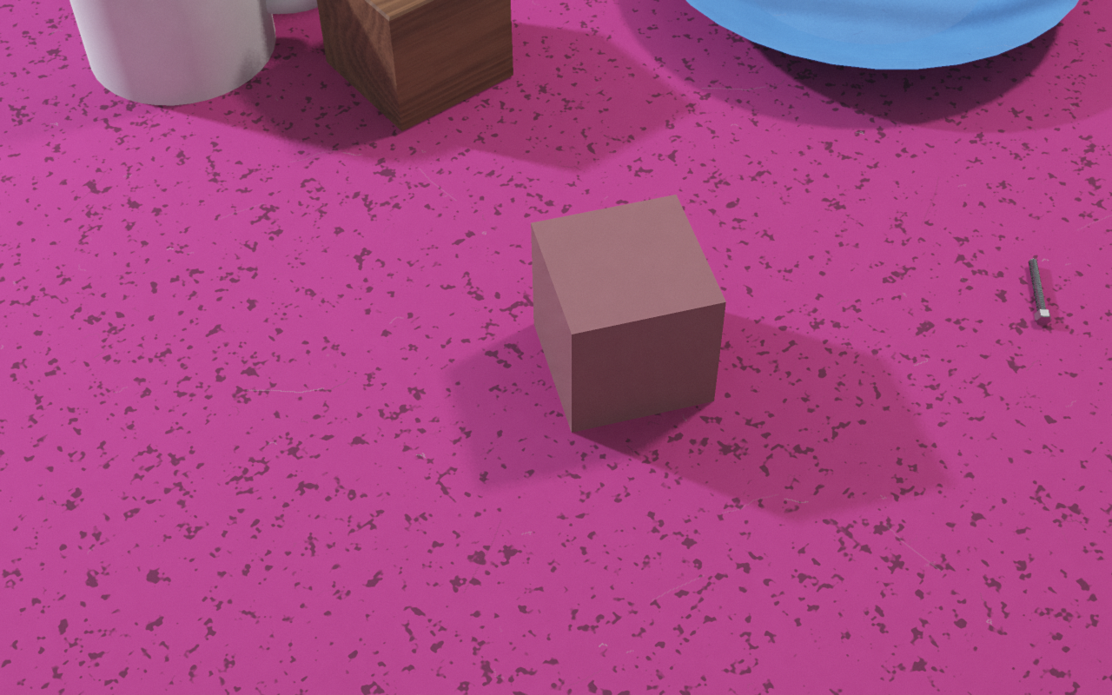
1. depth of the cube at (x=625, y=312)
[a] 28.8 cm
[b] 64.2 cm
[c] 43.0 cm
c
2. Pick the nearer of the surface at (x=182, y=67) and the surface at (x=464, y=400).
[a] the surface at (x=182, y=67)
[b] the surface at (x=464, y=400)
b
3. As seen in the photo, which lies farther from the camera: the surface at (x=241, y=15) or the surface at (x=625, y=334)?
[a] the surface at (x=241, y=15)
[b] the surface at (x=625, y=334)
a
